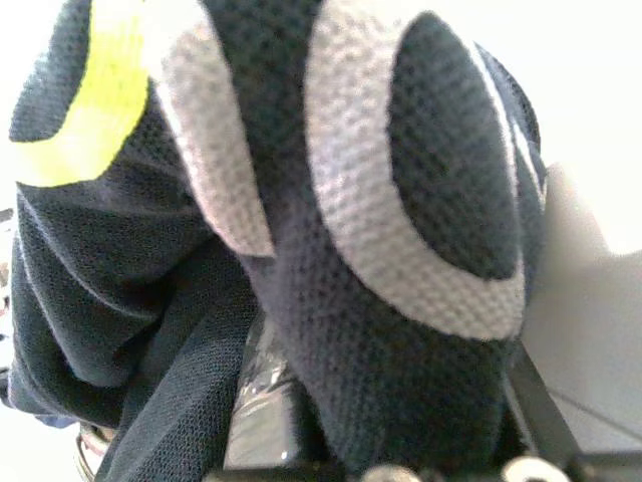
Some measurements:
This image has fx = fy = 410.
What depth would a depth sensor at the camera report for the point at (398, 61) (cm)?
Answer:
Estimated at 4.8 centimeters.
Please tell me the depth of the point at (451, 93) as seen from the camera. Give it in cm.
Answer:
It's about 5.0 centimeters away.
Range to the point at (196, 461) (cm)?
Answer:
6.7 centimeters, roughly.
Give an estimate of the distance between the point at (506, 461) and the point at (67, 241). Give it in cm.
Answer:
approx 8.2 centimeters
Measure the straight-line distance from the point at (451, 93) to the point at (398, 61). Give it in cm.
Answer:
I'd say 0.8 centimeters.
